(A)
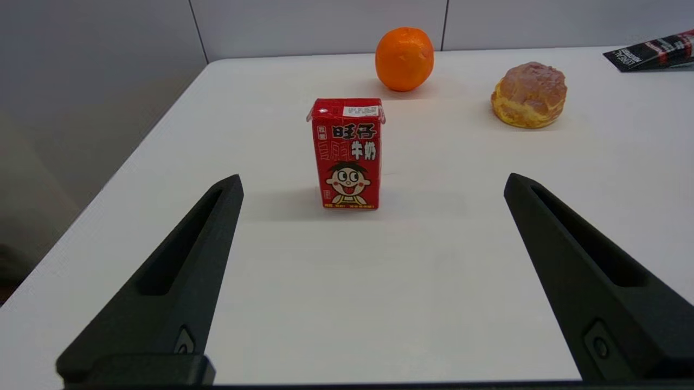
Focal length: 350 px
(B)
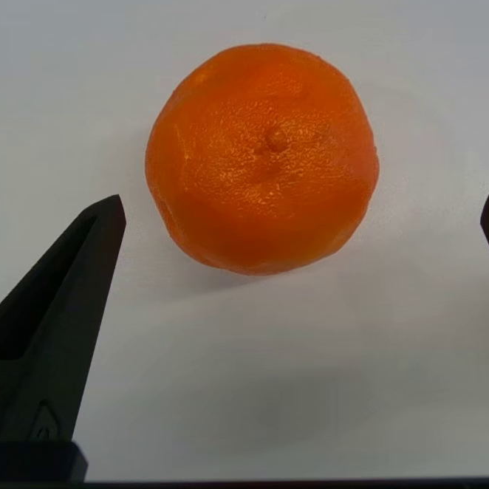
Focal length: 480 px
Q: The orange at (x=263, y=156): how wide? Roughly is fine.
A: 0.07 metres.
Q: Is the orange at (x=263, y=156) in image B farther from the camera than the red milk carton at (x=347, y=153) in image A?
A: No.
